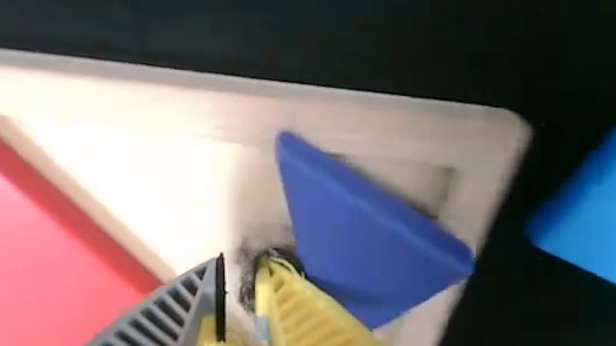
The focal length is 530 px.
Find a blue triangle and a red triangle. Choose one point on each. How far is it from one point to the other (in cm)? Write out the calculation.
Blue triangle: pixel (371, 250), depth ≈ 10.8 cm
Red triangle: pixel (59, 279), depth ≈ 12.2 cm
Gap in the image plane ≈ 6.9 cm
Depth gap = 12.2 - 10.8 = 1.4 cm
Straight-line distance = sqrt(gap in the image plane^2 + depth gap^2) = sqrt(6.9^2 + 1.4^2) = 7.0 cm
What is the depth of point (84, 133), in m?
0.10
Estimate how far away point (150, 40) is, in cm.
9.6
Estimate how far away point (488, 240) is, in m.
0.12
